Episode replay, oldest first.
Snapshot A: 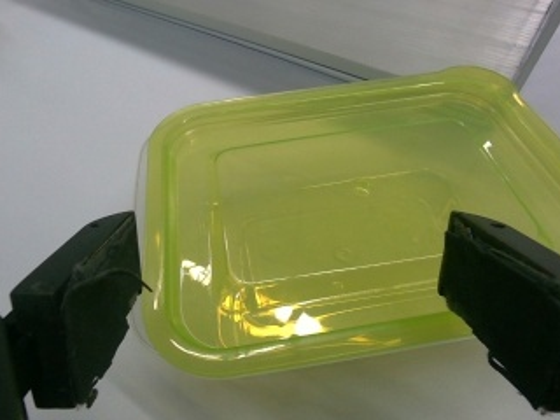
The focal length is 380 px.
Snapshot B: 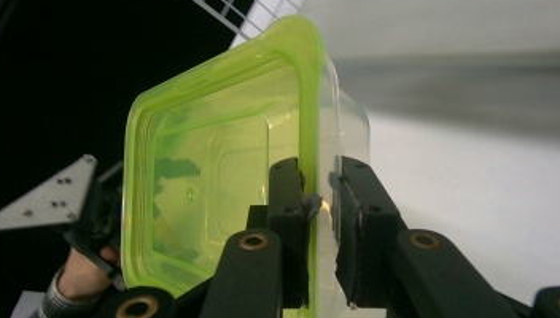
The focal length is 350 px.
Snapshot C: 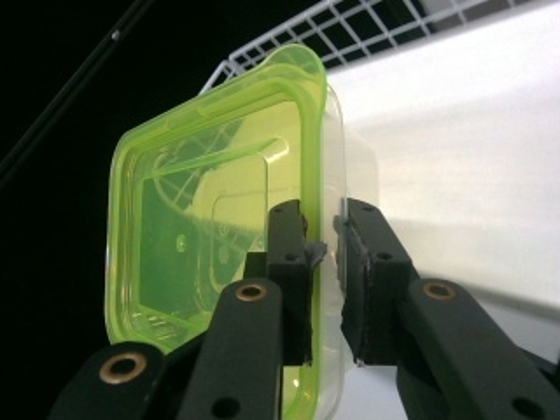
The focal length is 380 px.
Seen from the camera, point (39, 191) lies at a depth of 102 centimeters.
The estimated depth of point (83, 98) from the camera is 105 centimeters.
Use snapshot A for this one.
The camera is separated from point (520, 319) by 7 centimeters.
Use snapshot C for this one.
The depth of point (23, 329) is 105 centimeters.
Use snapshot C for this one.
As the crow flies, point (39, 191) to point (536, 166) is 115 centimeters.
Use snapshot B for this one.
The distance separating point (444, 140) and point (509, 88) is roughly 4 centimeters.
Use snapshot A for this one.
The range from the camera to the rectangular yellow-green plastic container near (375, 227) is 18 centimeters.
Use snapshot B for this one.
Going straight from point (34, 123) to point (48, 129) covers 4 centimeters.
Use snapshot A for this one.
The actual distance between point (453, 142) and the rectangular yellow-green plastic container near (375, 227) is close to 7 centimeters.
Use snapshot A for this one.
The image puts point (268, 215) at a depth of 19 centimeters.
